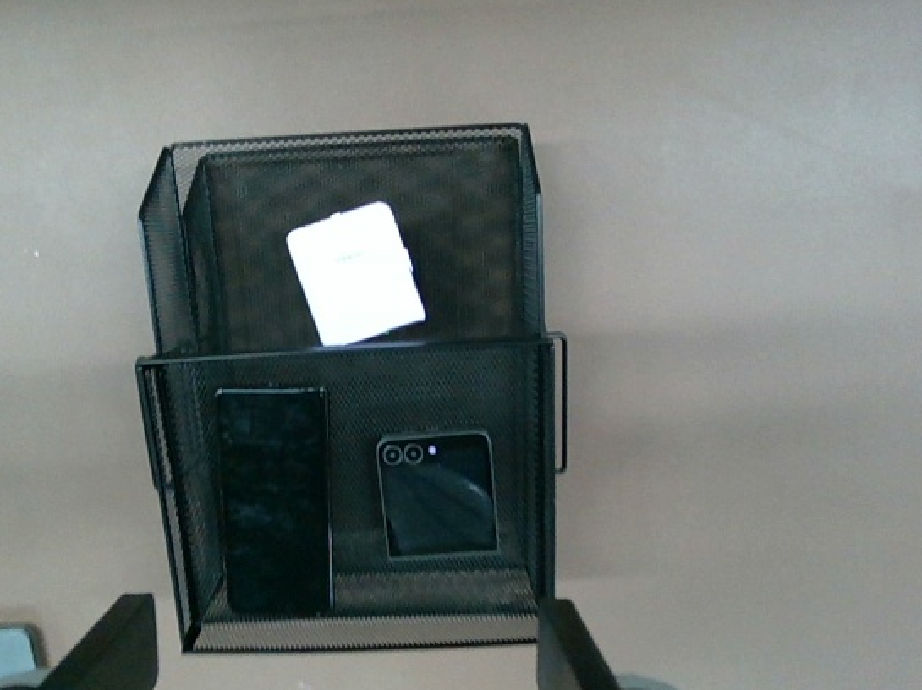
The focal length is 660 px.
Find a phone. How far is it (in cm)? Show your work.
Position in the image: (269, 428)
Opposite edges: (221, 504), (327, 500)
Apparent size = √((327 − 221)² + (504 − 500)²) = 106 px
Real size ≈ 7.0 cm
Depth = focal length × real size ÷ apparent size = 660 × 7.0 ÷ 106 = 43.6 cm
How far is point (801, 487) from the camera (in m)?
0.552
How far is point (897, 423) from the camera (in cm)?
53.7
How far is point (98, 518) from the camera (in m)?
0.579
